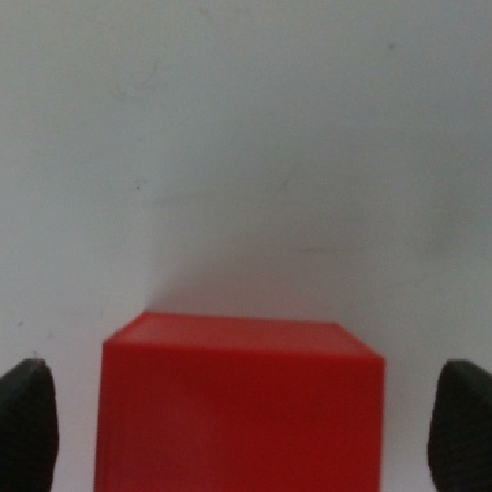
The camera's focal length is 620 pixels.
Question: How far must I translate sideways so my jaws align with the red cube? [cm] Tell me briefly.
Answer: 0.1 centimeters left, roughly.

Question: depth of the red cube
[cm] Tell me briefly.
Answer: That's 10.8 centimeters.

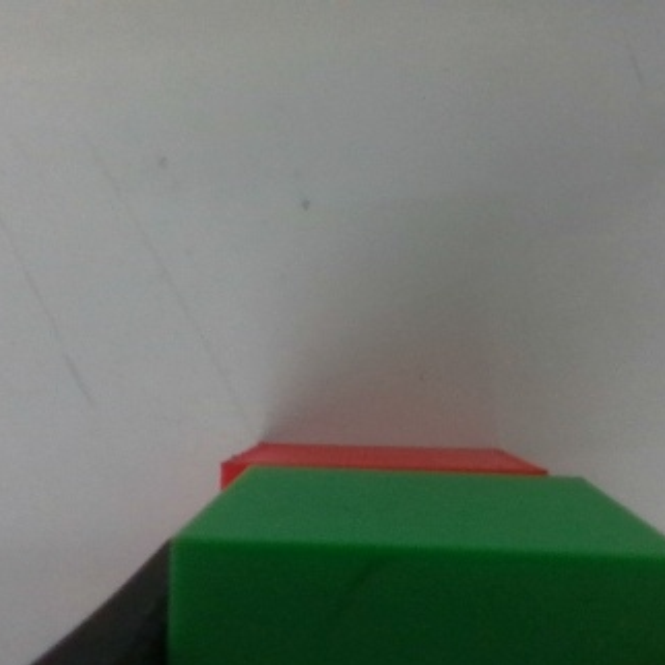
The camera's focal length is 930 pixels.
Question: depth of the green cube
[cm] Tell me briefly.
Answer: That's 9.4 centimeters.

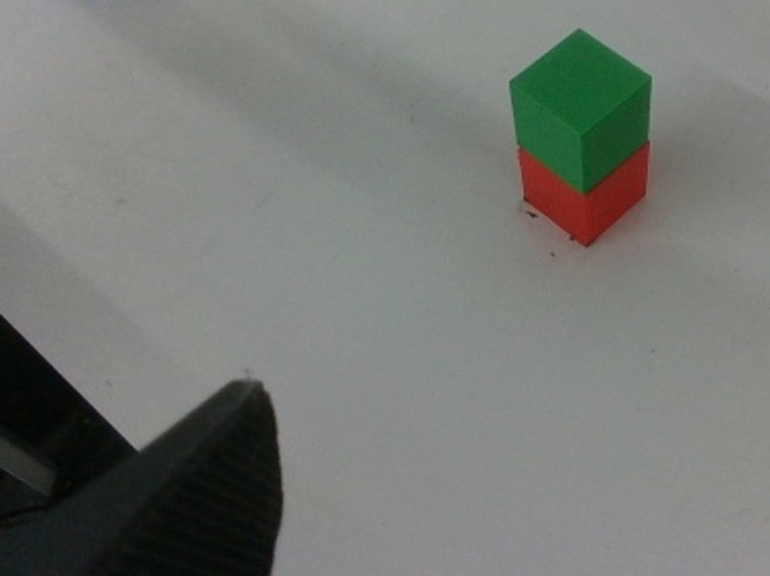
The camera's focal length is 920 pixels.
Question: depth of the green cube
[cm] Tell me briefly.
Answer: That's 43.5 centimeters.

